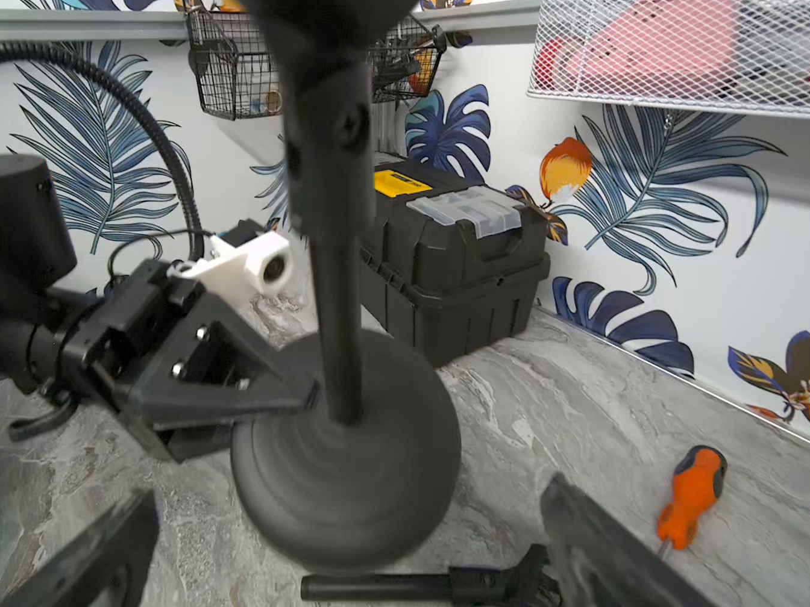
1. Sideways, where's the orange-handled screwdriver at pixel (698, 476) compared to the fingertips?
right by 303 mm
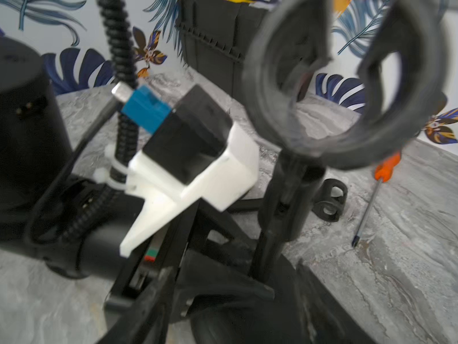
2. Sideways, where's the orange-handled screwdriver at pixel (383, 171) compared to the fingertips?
right by 249 mm
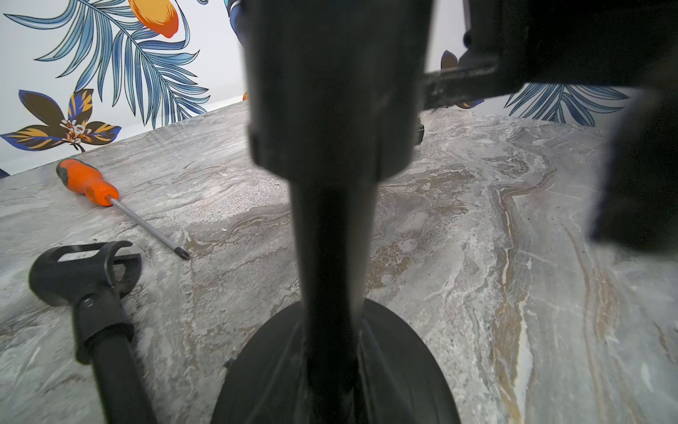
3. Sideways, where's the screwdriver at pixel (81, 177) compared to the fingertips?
left by 281 mm
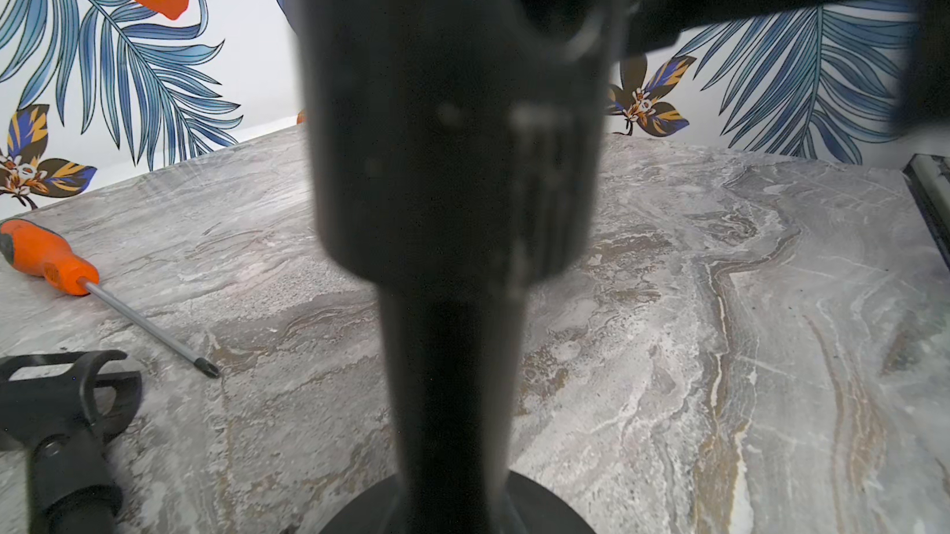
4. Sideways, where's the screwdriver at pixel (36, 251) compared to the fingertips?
left by 284 mm
